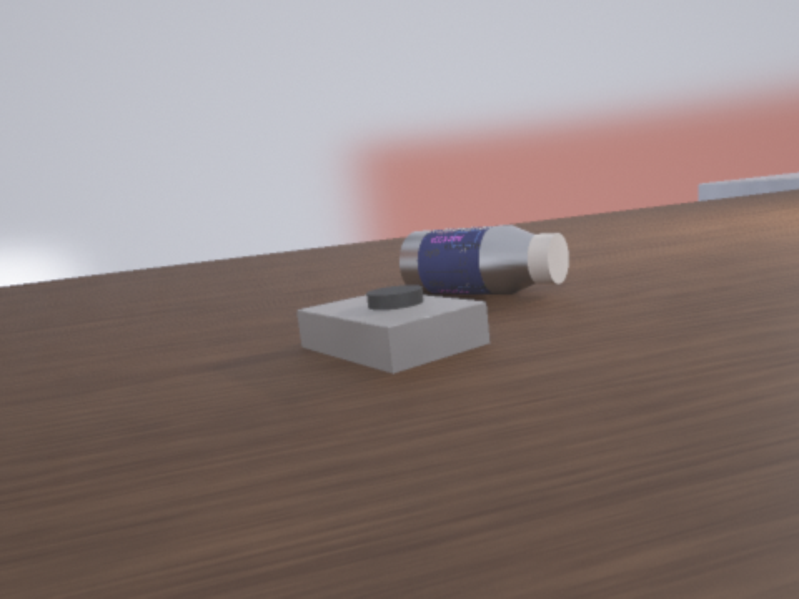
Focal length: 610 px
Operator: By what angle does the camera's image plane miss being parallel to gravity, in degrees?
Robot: 9
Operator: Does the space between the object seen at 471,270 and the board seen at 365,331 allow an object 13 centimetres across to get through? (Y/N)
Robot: N
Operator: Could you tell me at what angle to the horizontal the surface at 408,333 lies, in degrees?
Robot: 90
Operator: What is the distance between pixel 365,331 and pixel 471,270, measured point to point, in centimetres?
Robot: 14
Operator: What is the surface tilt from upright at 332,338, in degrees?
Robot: 0
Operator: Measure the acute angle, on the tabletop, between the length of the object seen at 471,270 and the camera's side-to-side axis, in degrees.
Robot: 38
